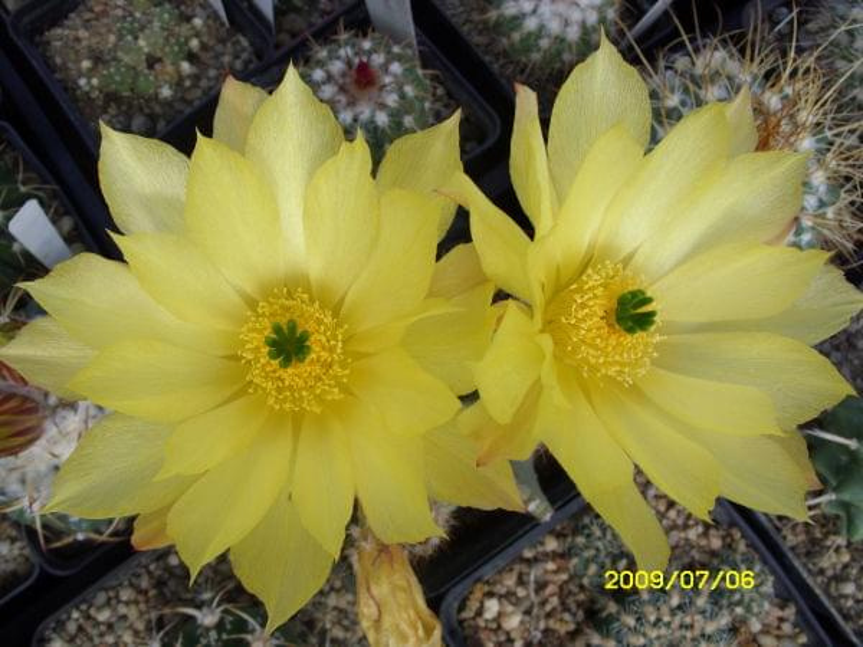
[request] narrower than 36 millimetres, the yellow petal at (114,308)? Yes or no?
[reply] yes
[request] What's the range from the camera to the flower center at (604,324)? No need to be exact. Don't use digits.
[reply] two hundred fifty-six millimetres
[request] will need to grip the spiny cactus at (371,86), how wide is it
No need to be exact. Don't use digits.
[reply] thirty-one millimetres
